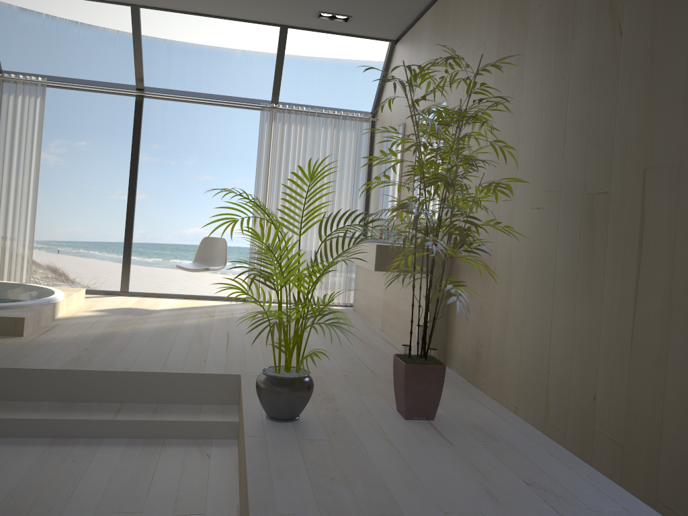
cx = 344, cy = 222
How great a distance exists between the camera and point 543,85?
2959 mm

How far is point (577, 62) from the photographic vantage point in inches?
105

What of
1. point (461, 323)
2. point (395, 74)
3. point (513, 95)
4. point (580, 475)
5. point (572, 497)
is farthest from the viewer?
point (395, 74)

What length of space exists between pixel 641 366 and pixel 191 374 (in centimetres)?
226

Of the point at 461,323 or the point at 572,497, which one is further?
the point at 461,323

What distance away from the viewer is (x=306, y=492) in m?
1.93

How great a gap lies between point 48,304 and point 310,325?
2.77 metres

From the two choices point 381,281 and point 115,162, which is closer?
point 381,281

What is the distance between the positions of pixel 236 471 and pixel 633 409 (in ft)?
5.49

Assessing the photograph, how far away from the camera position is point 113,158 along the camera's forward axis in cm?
1550

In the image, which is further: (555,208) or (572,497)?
(555,208)

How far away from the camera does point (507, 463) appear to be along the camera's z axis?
2.31 meters

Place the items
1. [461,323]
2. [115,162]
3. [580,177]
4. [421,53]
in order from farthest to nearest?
[115,162] > [421,53] > [461,323] > [580,177]

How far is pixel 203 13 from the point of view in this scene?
5544mm

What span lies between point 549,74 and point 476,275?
126 centimetres

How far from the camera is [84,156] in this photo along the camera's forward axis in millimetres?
15192

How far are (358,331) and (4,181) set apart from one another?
3.72 m

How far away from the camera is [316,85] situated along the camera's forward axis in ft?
54.3

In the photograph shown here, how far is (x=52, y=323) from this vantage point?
4.38 m

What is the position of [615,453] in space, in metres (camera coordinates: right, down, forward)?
(1.01, 0.86, 2.23)

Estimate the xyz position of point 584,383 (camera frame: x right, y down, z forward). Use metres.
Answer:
(0.99, 0.66, 2.45)

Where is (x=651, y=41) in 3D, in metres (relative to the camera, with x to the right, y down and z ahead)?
(1.14, -0.67, 2.20)

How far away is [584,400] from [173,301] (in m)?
4.44
